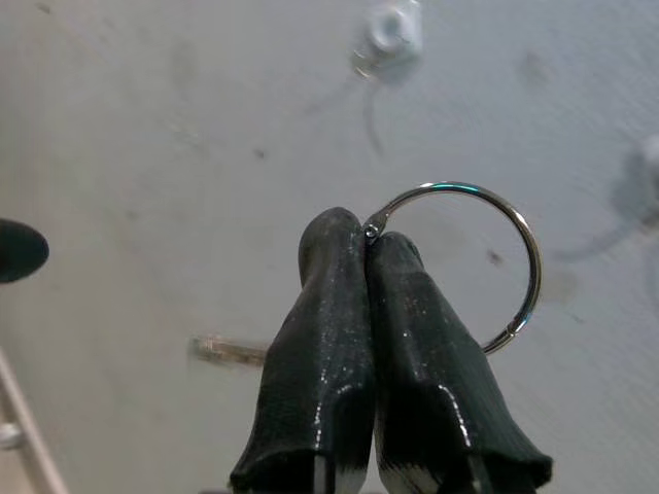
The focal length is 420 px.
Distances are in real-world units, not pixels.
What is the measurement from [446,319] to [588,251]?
0.238 m

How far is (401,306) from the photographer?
0.220 feet

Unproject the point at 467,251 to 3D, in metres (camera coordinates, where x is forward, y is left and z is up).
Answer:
(0.297, -0.094, -0.008)

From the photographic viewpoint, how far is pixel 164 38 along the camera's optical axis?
499mm

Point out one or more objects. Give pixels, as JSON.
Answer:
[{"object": "metal key ring", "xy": [520, 257]}]

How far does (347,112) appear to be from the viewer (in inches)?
13.93

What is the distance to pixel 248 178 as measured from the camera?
1.398ft

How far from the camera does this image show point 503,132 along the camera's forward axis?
0.284 meters

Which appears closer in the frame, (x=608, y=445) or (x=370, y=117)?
(x=608, y=445)

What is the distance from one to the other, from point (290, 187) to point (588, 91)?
0.242 metres

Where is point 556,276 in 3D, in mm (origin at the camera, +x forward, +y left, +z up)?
(269, -142, -23)

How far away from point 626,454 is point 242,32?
0.464m

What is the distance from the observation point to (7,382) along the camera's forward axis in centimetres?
87.6

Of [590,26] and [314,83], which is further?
[314,83]

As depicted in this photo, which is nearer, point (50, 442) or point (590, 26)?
point (590, 26)

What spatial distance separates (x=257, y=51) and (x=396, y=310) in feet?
1.331

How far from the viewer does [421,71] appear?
1.031ft

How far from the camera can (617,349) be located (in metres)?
0.254
